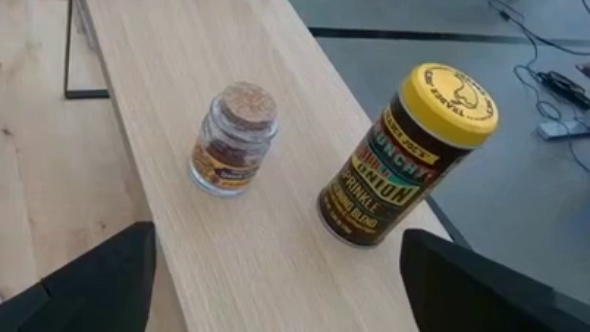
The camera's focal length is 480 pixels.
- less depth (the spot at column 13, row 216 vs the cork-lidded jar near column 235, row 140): cork-lidded jar near column 235, row 140
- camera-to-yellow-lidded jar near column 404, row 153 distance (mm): 246
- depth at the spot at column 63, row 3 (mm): 558
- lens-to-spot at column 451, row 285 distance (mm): 90
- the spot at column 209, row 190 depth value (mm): 278
